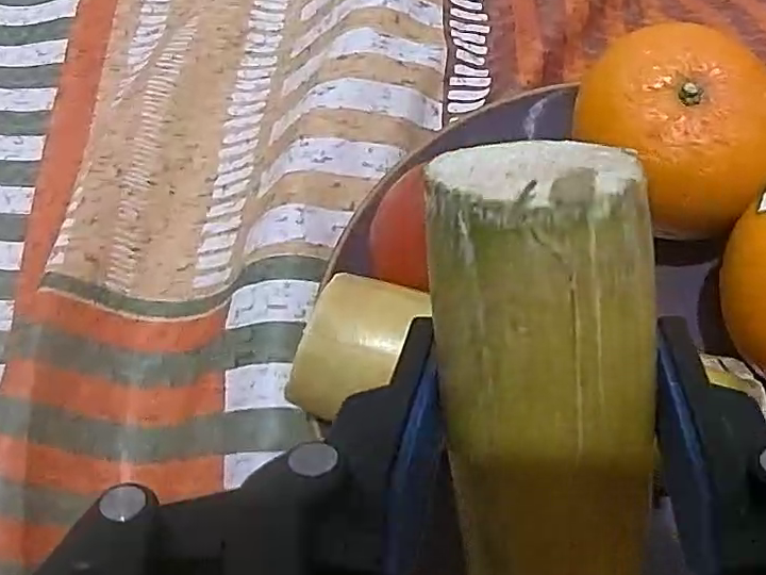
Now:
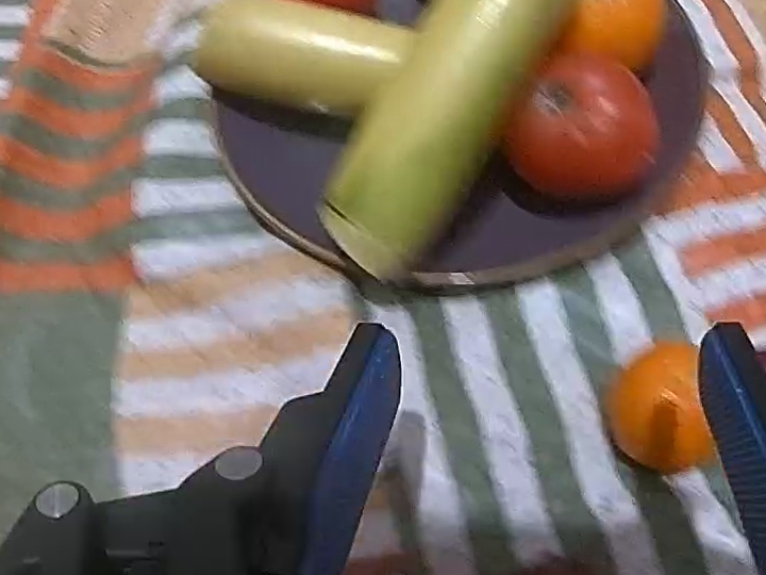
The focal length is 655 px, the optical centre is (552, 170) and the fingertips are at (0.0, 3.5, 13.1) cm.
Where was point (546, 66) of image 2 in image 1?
out of view
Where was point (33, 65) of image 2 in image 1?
[41, 320]
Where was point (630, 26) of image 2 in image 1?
out of view
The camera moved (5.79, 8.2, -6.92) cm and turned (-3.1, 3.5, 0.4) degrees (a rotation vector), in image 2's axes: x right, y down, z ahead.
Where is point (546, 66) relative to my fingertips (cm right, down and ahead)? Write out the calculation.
In image 1: out of view, so can't triangulate
Estimated depth ≈ 20.2 cm
Right of the camera = (x − centre x) × depth / focal length = (546 − 552) × 20.2 / 655 = -0.2 cm
Down from the camera = (y − centre y) × depth / focal length = (66 − 170) × 20.2 / 655 = -3.2 cm
Offset = (right, down, depth) − fingertips = (-0.2, -3.2, 20.2) − (0.0, 3.5, 13.1) = (-0.2, -6.7, 7.1) cm
Is that point where the fingertips would close? no
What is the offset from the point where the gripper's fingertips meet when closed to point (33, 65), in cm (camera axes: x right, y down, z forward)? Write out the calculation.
In image 1: (41, 320)
Lens distortion: too large to triangulate
Estimated depth ≈ 21.0 cm
Right of the camera ≈ -22.0 cm
Down from the camera ≈ -4.4 cm
Offset = (right, down, depth) − fingertips = (-22.0, -4.4, 21.0) − (0.0, 3.5, 13.1) = (-22.0, -7.9, 7.9) cm
Is that point where the fingertips would close? no
